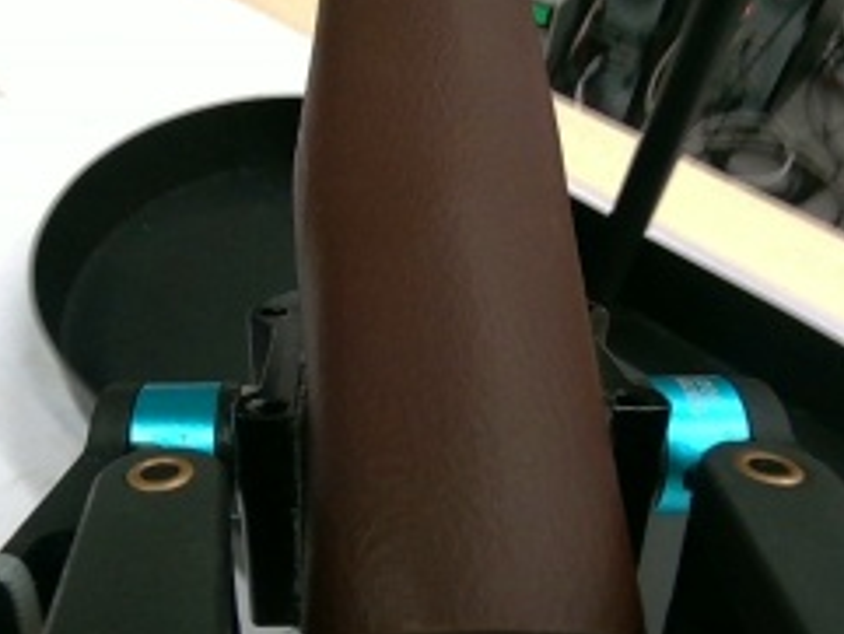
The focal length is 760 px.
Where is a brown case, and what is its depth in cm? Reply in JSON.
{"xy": [443, 324], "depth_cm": 8.2}
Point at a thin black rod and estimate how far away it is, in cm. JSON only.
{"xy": [663, 141], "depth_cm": 19.7}
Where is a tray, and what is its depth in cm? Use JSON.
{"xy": [145, 257], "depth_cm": 26.3}
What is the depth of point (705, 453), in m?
0.079
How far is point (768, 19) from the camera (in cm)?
129.6
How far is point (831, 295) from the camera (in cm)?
28.9
